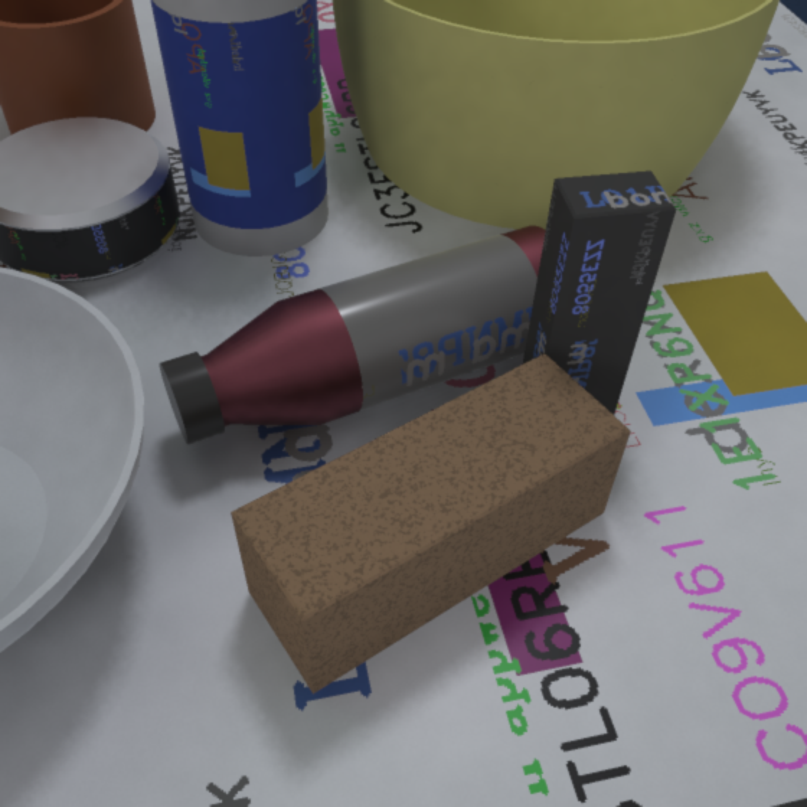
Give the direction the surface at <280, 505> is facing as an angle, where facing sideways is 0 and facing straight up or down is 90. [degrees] 90°.
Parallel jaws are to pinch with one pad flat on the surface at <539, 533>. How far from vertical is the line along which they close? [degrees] 90°.
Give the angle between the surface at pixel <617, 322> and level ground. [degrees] 90°.
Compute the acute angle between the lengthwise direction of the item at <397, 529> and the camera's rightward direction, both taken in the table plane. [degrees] 34°.
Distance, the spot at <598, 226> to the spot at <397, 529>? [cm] 10.7 centimetres.
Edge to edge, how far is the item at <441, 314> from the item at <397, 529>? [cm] 2.7 centimetres.
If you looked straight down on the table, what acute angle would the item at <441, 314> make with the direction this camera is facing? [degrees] 62°.
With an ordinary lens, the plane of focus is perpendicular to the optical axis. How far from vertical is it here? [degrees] 48°.
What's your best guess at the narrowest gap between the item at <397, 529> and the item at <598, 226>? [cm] 0.4 centimetres.
